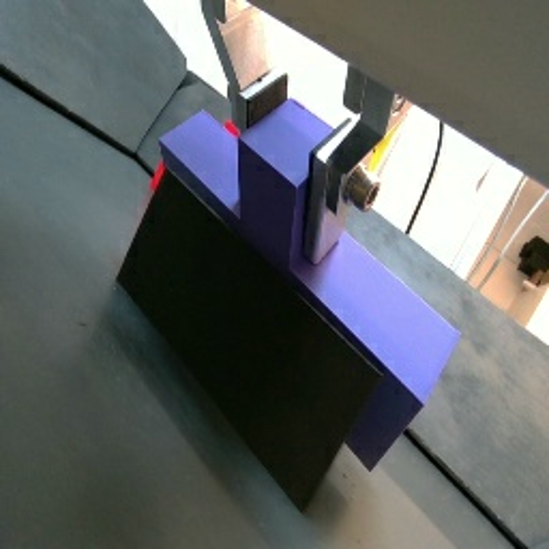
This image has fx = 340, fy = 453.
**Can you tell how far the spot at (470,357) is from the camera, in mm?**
It's about 369 millimetres away.

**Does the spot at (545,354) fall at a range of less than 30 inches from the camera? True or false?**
True

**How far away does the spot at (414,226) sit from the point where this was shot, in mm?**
556 millimetres, roughly.

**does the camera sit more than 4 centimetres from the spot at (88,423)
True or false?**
True

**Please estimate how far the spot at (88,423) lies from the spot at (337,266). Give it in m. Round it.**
My estimate is 0.10 metres.

